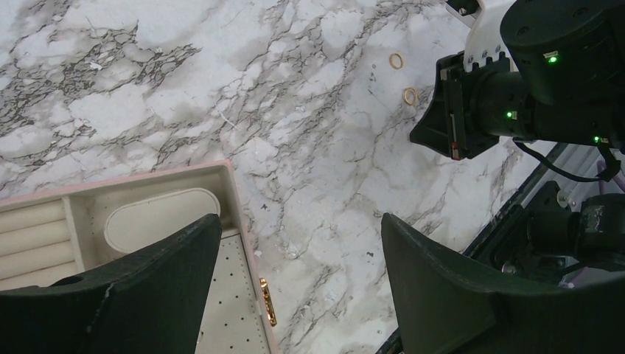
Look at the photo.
pixel (x=144, y=145) behind pixel (x=15, y=224) (depth) ... 95 mm
3D distance between pixel (x=15, y=224) and pixel (x=268, y=182) ... 194 mm
pixel (x=209, y=89) distance from lens ... 315 mm
